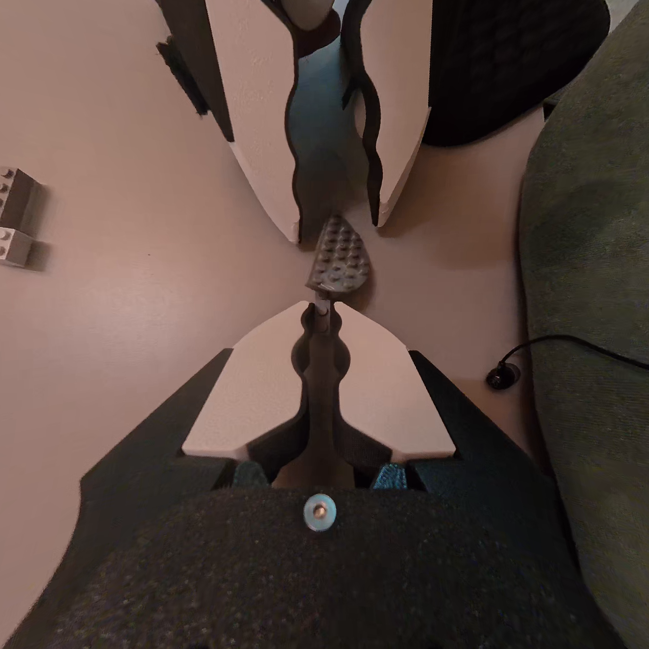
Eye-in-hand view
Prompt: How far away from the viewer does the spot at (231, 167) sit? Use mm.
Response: 163 mm

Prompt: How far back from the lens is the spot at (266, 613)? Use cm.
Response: 3.8 cm

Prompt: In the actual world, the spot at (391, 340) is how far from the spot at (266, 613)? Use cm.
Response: 7.8 cm

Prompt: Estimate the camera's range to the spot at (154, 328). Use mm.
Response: 146 mm

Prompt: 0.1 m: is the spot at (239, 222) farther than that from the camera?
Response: yes

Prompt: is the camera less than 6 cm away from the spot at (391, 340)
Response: no

